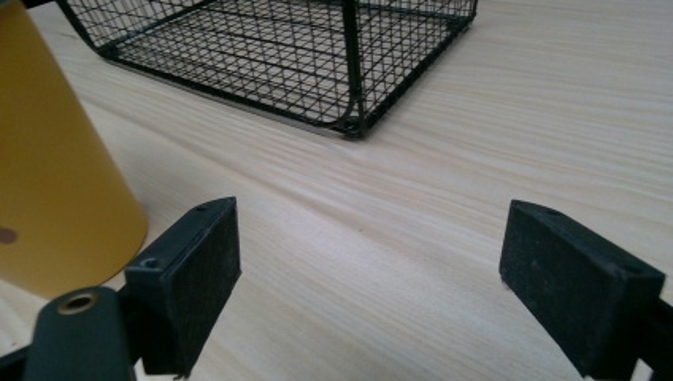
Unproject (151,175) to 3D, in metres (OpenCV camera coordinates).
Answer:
(-0.115, -0.009, 0.214)

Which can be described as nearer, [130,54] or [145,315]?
[145,315]

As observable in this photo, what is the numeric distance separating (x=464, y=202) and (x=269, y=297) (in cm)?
10.6

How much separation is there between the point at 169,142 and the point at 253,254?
0.121 m

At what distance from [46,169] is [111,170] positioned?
0.110 feet

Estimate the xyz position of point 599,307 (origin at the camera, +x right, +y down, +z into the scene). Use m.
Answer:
(0.049, 0.022, 0.063)

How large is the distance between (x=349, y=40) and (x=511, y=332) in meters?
0.144

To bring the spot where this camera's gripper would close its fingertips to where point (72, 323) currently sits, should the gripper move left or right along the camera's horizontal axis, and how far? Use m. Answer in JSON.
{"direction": "left", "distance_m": 0.049}

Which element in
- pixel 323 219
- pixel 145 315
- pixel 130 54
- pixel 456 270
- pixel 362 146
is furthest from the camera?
pixel 130 54

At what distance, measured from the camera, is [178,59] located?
0.326 meters

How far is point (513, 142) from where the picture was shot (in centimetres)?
20.3

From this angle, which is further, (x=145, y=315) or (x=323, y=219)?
(x=323, y=219)

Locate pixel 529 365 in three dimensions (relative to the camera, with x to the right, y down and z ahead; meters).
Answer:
(0.069, 0.063, 0.122)

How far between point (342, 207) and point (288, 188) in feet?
0.114

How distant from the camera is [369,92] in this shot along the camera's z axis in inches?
9.73

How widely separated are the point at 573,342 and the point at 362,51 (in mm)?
270

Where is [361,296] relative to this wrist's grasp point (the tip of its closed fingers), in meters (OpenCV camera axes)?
(0.002, 0.038, 0.034)

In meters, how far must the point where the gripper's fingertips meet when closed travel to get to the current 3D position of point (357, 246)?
0.055

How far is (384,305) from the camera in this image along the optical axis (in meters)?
0.142

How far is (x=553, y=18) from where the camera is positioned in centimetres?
31.3

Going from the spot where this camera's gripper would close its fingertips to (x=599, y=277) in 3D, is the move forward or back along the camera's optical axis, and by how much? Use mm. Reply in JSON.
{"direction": "back", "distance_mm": 49}

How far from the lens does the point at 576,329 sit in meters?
0.069

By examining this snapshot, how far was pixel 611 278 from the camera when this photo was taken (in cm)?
6.0

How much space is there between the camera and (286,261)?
16.2 centimetres

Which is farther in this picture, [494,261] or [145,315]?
[494,261]

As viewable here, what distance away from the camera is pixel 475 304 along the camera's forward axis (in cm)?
13.9

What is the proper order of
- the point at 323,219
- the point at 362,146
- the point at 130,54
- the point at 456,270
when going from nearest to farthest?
the point at 456,270 → the point at 323,219 → the point at 362,146 → the point at 130,54
